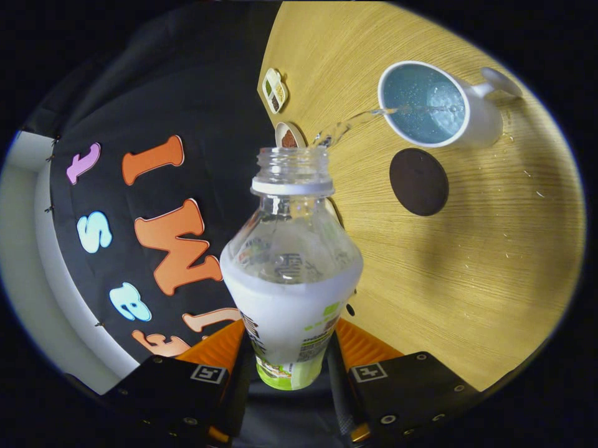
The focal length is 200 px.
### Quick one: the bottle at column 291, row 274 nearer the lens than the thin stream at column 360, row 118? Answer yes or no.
yes

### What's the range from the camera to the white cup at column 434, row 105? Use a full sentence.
Measured from the camera, the white cup at column 434, row 105 is 172 millimeters away.

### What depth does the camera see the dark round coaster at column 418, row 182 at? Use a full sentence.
The z-distance from the camera to the dark round coaster at column 418, row 182 is 267 millimeters.

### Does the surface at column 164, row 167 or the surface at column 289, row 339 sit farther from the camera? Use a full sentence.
For the surface at column 164, row 167 versus the surface at column 289, row 339, the deeper object is the surface at column 164, row 167.

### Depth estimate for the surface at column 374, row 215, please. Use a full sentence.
From the lens, the surface at column 374, row 215 is about 399 millimeters away.

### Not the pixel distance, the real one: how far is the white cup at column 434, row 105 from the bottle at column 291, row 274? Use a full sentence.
The distance separating the white cup at column 434, row 105 and the bottle at column 291, row 274 is roughly 286 millimeters.

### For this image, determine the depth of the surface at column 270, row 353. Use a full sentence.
The scene depth at the surface at column 270, row 353 is 91 millimeters.

